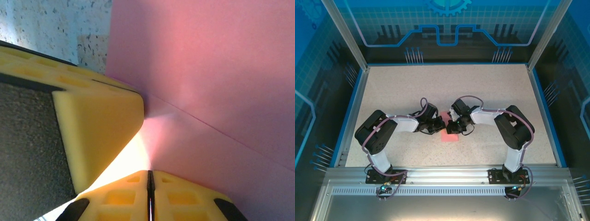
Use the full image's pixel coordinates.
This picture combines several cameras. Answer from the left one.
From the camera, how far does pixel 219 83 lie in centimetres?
6.2

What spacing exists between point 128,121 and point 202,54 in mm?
35

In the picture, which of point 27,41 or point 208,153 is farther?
point 27,41

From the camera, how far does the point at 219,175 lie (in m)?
0.072

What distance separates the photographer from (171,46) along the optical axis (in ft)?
0.219

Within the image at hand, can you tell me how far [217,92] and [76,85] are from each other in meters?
0.047

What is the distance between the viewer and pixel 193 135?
73 mm

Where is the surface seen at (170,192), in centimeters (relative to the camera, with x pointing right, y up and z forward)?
(0.9, -3.1, 6.9)

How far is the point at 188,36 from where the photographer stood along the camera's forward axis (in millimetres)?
62

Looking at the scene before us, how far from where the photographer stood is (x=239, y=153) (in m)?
0.065

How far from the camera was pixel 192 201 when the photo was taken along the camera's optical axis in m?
0.067

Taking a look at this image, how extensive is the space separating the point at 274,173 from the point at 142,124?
0.170 feet

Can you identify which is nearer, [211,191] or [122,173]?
[211,191]

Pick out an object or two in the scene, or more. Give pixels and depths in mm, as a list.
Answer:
- paper [207,69]: 62 mm

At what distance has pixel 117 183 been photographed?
2.93 inches

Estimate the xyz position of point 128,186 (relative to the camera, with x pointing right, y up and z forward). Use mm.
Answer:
(-8, -30, 72)
